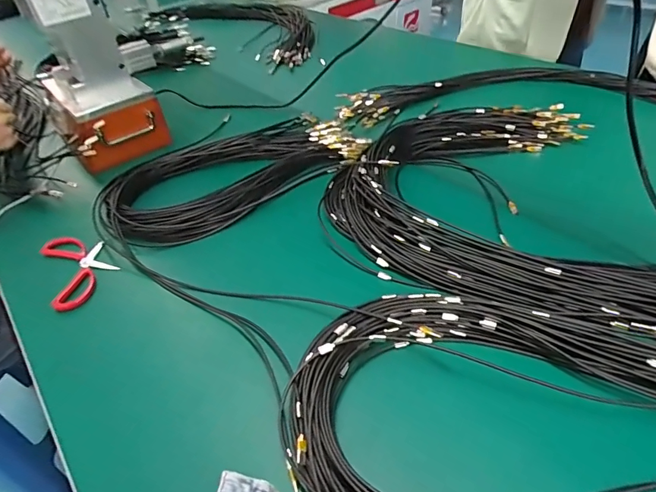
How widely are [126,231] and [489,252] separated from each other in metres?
0.534

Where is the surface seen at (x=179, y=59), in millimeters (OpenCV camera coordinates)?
(-461, -579, 1301)

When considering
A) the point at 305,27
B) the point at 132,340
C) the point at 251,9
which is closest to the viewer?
the point at 132,340

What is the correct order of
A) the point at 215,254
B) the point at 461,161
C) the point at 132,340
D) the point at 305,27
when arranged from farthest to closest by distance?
the point at 305,27
the point at 132,340
the point at 461,161
the point at 215,254

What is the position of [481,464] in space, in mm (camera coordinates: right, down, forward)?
(150, 213, 408)

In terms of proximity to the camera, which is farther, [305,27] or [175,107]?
[305,27]

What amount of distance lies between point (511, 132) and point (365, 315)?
0.518 meters

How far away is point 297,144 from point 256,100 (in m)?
0.369

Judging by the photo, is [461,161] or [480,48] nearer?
[461,161]

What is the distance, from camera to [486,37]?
119.5 centimetres

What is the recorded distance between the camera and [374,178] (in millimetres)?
666

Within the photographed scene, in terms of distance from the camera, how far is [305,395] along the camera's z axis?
0.411 metres

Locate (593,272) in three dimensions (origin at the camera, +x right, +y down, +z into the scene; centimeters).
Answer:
(31.5, 3.1, 49.5)

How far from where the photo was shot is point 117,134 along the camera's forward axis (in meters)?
0.831

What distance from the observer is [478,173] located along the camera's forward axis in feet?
2.363

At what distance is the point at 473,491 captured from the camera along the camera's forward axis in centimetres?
39.8

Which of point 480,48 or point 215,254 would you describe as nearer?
point 215,254

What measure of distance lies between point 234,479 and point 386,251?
335mm

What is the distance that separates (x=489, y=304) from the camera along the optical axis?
48.7 cm

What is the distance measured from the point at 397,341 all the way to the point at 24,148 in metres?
0.880

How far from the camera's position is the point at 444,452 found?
0.420 meters

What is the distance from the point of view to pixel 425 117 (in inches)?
30.68

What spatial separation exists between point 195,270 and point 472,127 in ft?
1.844
